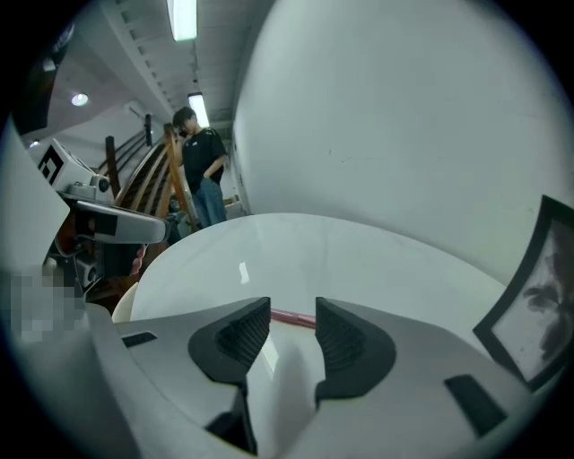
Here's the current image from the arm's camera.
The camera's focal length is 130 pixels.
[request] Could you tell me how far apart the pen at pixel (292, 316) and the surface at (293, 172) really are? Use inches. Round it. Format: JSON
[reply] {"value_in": 27}
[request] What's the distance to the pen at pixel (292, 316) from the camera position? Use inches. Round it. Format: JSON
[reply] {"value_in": 6}
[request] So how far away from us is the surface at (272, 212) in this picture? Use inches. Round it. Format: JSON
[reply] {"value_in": 52}
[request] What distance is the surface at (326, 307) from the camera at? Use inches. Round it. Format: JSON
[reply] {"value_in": 3}
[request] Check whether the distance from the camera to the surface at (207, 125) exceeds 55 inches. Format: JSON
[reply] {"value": true}
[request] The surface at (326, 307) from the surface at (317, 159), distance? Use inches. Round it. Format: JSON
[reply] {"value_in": 21}
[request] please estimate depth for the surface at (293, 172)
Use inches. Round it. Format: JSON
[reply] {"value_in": 27}
